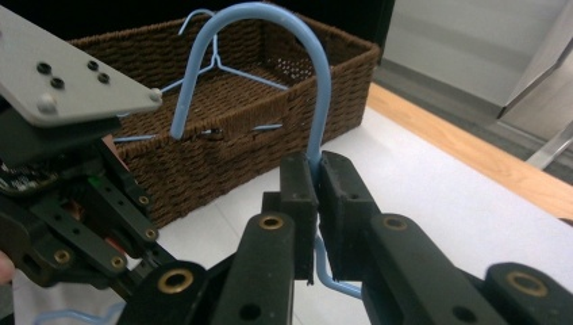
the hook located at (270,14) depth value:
8.9 cm
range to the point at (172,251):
30.1 cm
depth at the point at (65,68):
12.1 cm
